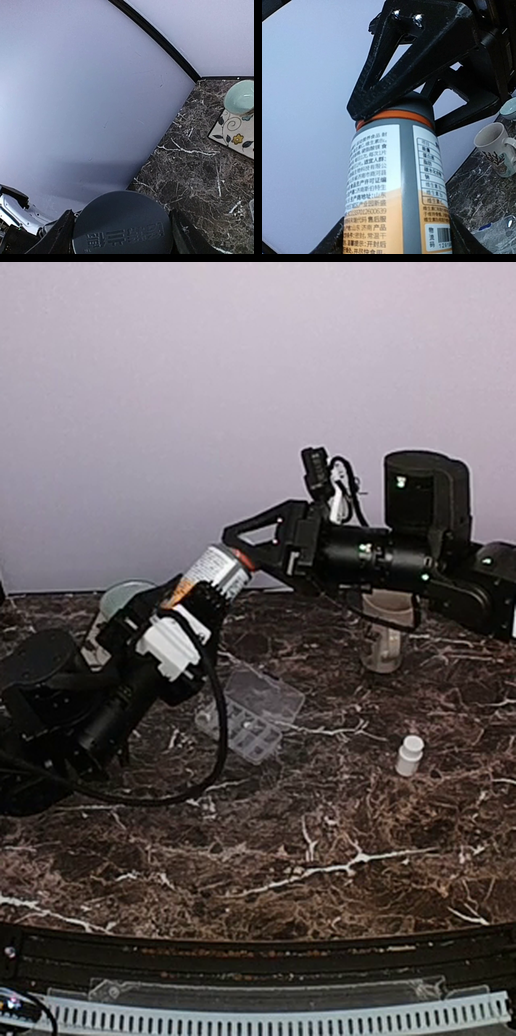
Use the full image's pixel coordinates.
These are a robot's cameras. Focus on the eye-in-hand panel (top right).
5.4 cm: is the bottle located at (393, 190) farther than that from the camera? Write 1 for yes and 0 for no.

1

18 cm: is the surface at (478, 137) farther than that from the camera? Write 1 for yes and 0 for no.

1

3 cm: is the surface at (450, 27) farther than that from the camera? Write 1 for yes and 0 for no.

1

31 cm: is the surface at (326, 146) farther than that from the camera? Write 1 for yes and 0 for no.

1

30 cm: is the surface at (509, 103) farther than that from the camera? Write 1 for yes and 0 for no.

1

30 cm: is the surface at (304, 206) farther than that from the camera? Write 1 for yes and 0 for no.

1

